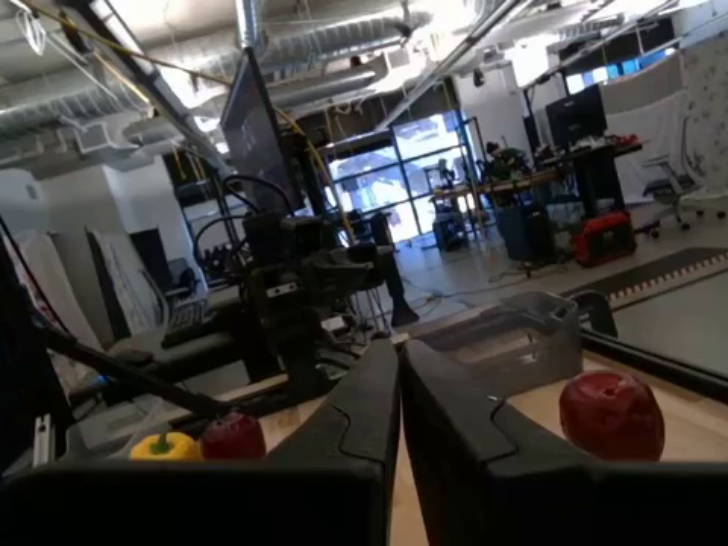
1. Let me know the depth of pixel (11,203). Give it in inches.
The estimated depth of pixel (11,203) from the camera is 202.8 inches.
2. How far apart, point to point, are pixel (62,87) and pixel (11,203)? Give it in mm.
The distance of pixel (62,87) from pixel (11,203) is about 1509 millimeters.
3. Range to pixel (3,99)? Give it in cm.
The distance from the camera to pixel (3,99) is 441.2 centimeters.
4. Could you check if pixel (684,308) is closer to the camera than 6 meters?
yes
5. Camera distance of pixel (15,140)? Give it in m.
The camera is separated from pixel (15,140) by 5.136 meters.
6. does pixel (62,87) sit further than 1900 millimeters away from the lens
yes
